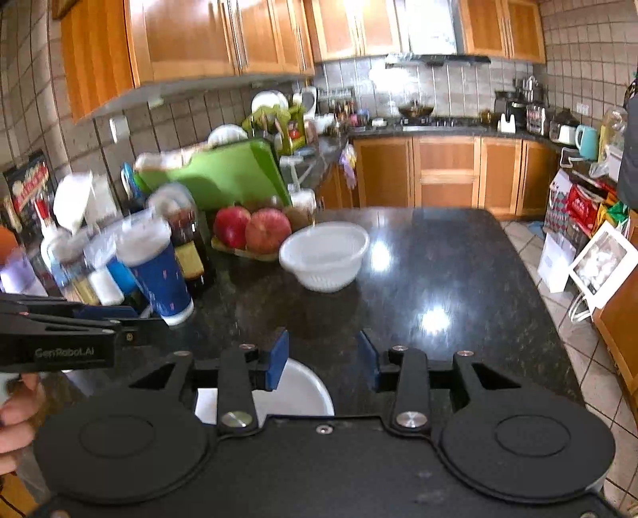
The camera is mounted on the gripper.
Operator: Pick the nearer of the point at x=426, y=139 and the point at x=448, y=247.
Options: the point at x=448, y=247 | the point at x=426, y=139
Robot: the point at x=448, y=247
Operator: What is the depth value of the point at x=291, y=154?
Options: 7.4 m | 3.7 m | 1.8 m
Robot: 1.8 m
Operator: For the log: distance between the point at x=448, y=247 and the point at x=348, y=137?
Options: 9.4 m | 5.6 m | 2.1 m | 3.4 m
Robot: 2.1 m
Operator: How far from the point at x=426, y=139 is the point at x=182, y=118?
Options: 3.5 m | 6.6 m | 1.9 m | 12.5 m
Robot: 1.9 m
